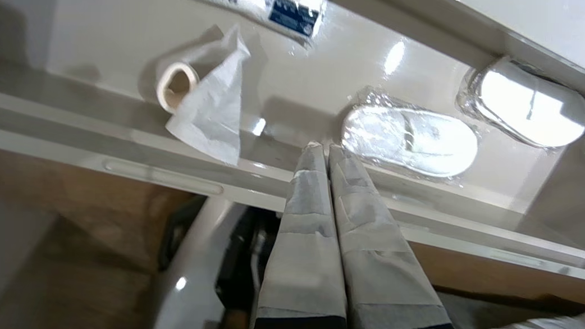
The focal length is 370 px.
### distance from the spot at pixel (488, 63) to the spot at pixel (311, 96)?
A: 12.8 in
B: 6.5 in
A

### From this vantage point, how far off is the spot at pixel (24, 114)?
A: 96.4 in
B: 27.1 in
C: 14.4 in
D: 51.1 in
C

### Is the spot at pixel (517, 181) in excess of 50 in from the lens?
A: No
B: Yes
A

### For this image, determine the depth of the spot at pixel (444, 202).
A: 24.8 in
B: 42.4 in
A

### Find the distance between the spot at pixel (251, 274) and the camera.
A: 34.8 in
B: 7.4 in
C: 20.8 in
D: 12.4 in
A

### Depth estimate for the spot at pixel (84, 327), please.
A: 85.8 in
B: 41.1 in
C: 179.1 in
B

### Along the viewing direction, how far away is the spot at pixel (311, 96)?
A: 15.2 in
B: 23.4 in
C: 36.1 in
B

### Need depth of the spot at pixel (488, 63) from the camera.
A: 17.5 in
B: 25.3 in
B

